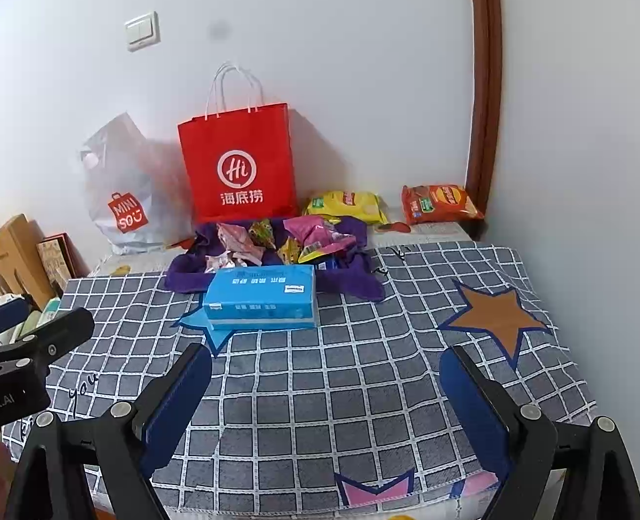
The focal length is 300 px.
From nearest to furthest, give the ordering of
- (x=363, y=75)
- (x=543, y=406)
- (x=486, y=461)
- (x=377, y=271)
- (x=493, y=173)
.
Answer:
(x=486, y=461)
(x=543, y=406)
(x=377, y=271)
(x=363, y=75)
(x=493, y=173)

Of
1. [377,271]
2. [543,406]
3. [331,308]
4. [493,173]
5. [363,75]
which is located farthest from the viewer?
[493,173]

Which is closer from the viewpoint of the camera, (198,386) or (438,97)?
(198,386)

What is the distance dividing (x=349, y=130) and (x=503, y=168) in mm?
385

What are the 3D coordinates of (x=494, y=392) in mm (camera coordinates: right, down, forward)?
(54, 41, 76)

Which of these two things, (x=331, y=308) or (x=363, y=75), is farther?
(x=363, y=75)

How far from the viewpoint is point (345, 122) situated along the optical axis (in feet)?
2.121

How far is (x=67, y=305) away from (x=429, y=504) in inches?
27.50

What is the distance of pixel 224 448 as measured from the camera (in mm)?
268

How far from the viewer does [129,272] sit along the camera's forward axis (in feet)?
1.861

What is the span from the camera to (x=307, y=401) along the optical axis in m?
0.316

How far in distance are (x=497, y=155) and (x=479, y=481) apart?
2.285ft

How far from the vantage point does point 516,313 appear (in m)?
0.395

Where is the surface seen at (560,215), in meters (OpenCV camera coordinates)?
(0.447, -0.085, 0.430)

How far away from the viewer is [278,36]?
1.697 ft

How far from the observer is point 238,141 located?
1.835 ft

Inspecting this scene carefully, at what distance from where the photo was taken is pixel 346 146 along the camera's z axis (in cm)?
68.1

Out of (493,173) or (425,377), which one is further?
(493,173)

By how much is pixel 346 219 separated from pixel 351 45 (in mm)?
393

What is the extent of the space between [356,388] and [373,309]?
5.67 inches

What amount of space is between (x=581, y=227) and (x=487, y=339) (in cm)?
27.5

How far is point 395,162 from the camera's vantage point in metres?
0.708

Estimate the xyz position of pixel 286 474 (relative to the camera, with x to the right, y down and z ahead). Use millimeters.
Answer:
(-35, 214, 247)
